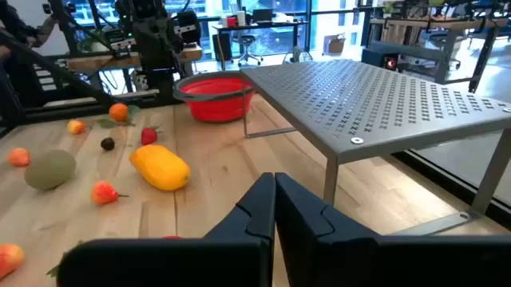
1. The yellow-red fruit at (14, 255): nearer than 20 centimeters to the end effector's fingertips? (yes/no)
No
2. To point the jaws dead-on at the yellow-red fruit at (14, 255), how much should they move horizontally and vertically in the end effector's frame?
25.8 centimeters left and 14.8 centimeters down
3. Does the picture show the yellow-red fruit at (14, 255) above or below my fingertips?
Below
